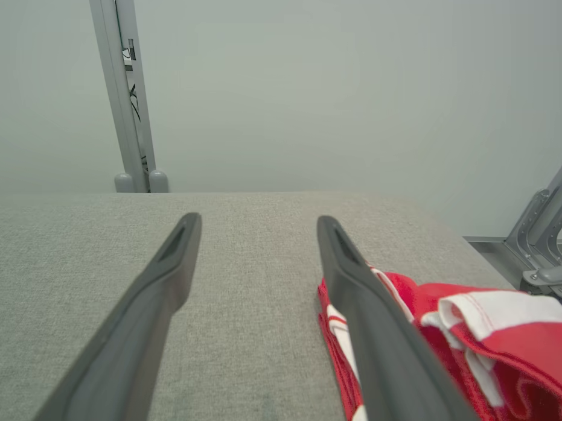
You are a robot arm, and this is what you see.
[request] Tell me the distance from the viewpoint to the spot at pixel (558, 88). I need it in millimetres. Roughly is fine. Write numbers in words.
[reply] six hundred fifty-five millimetres
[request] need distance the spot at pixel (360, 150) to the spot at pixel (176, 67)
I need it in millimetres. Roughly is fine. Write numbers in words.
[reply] four hundred eighteen millimetres
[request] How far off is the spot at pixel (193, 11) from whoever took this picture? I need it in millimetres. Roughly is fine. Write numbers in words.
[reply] four hundred eighty-one millimetres
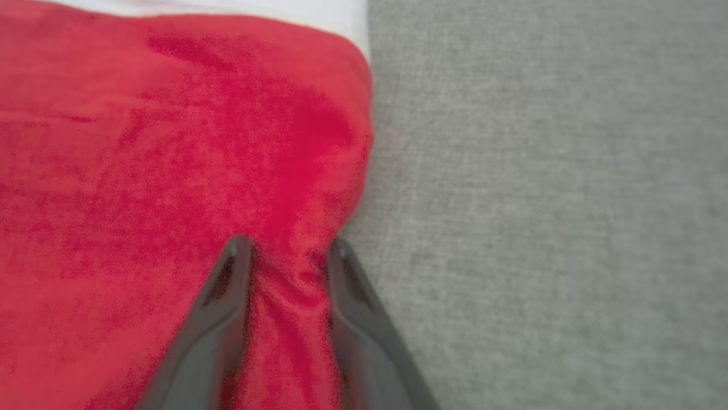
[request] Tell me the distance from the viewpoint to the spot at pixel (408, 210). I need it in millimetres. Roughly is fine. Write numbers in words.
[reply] one hundred one millimetres
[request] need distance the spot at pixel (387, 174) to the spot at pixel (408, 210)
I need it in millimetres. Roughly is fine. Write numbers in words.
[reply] twelve millimetres
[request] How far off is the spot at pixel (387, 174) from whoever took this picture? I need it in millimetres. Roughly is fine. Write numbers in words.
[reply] one hundred eight millimetres
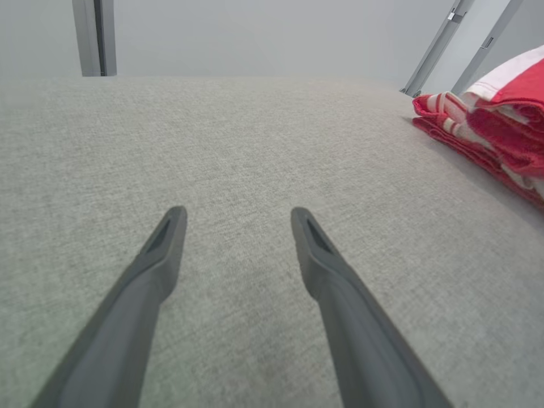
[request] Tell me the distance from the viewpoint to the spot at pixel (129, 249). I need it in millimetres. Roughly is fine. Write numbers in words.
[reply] one hundred nine millimetres
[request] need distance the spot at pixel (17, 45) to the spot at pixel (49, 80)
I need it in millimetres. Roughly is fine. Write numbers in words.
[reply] three hundred six millimetres
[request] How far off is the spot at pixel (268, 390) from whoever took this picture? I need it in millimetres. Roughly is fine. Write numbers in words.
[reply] ninety millimetres
